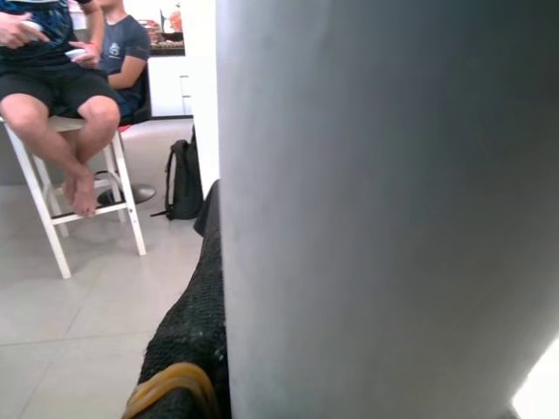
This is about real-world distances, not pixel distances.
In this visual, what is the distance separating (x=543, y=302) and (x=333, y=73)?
0.038m

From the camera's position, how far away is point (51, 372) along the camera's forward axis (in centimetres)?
94.3

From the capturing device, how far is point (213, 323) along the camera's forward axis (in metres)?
0.066

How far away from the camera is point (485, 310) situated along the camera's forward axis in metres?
0.042

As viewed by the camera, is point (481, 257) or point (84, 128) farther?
point (84, 128)

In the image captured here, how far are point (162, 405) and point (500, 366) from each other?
2.14 inches

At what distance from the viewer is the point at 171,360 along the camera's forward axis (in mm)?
62

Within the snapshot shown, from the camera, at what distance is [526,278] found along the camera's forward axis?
0.131ft

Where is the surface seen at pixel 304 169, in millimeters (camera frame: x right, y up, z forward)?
(3, 4, 38)

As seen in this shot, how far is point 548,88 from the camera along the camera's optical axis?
31 mm

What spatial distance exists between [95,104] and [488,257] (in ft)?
4.224

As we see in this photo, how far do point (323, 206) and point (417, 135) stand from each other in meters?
0.012

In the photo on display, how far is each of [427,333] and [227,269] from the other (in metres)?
0.029

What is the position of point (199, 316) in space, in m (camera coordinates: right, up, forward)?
(-0.015, -0.021, 0.066)

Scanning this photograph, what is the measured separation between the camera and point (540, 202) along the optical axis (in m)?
0.035

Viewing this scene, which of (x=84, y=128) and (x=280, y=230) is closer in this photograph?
(x=280, y=230)

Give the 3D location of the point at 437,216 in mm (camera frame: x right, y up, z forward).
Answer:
(16, -1, 36)

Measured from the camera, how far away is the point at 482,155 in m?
0.033

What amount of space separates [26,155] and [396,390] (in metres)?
1.327

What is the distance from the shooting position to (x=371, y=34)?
0.102 feet
